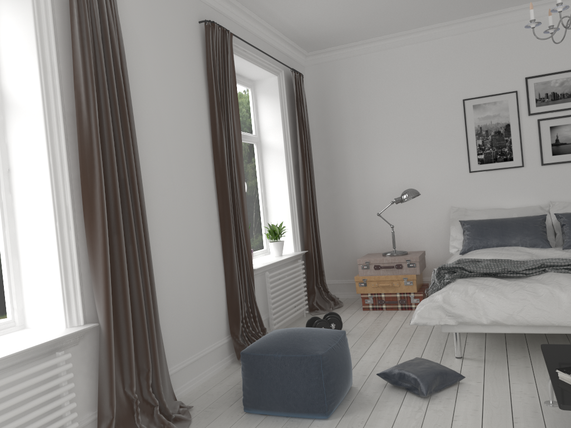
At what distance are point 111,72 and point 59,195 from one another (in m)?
0.74

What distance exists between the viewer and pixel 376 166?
586 cm

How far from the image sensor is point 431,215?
565 centimetres

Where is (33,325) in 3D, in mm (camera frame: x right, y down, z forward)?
(-1326, 585, 2598)

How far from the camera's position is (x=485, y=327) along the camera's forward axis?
334cm

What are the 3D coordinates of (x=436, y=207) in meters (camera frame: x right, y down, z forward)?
(1.72, -0.07, 5.62)

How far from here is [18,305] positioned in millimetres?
2600

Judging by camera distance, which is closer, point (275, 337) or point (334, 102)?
point (275, 337)

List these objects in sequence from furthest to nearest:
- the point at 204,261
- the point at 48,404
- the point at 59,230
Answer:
the point at 204,261
the point at 59,230
the point at 48,404

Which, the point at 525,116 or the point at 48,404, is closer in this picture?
the point at 48,404

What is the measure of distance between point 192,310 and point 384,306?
2.42m

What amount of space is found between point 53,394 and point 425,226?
14.4 feet

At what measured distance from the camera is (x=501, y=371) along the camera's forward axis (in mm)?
3170

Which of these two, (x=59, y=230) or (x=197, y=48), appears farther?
(x=197, y=48)

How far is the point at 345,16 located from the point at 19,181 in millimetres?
3581

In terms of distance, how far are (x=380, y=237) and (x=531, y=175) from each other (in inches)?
69.2

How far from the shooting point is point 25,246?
2.59m

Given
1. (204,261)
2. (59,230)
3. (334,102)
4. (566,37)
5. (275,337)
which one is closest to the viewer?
(59,230)

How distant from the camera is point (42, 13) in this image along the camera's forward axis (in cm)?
252

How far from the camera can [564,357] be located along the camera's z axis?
8.02 ft

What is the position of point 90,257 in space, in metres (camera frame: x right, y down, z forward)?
(-1.01, 0.22, 2.56)

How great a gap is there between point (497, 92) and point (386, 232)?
195 centimetres

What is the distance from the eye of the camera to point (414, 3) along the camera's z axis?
4.79 metres
